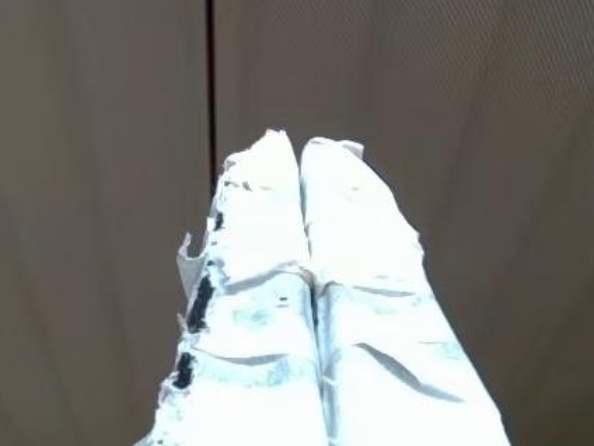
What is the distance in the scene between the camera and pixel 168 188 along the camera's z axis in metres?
0.40

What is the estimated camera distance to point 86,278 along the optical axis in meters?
0.46

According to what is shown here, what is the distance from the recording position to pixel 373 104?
360 millimetres

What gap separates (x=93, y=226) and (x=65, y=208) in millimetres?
19

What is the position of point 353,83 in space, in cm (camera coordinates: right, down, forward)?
(2.1, -5.3, 35.0)

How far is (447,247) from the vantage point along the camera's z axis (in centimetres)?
45.0

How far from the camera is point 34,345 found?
1.729 ft

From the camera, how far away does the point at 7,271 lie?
456 millimetres

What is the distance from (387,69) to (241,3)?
0.06 m

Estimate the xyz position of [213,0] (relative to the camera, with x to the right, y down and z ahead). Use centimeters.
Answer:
(-2.9, -7.6, 31.2)

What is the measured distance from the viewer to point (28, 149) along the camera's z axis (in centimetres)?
37.4

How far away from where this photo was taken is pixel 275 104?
359 millimetres

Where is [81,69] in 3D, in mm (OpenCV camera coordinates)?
(-80, -57, 337)

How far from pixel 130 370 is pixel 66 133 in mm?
227

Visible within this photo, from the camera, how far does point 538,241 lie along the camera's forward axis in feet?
1.48
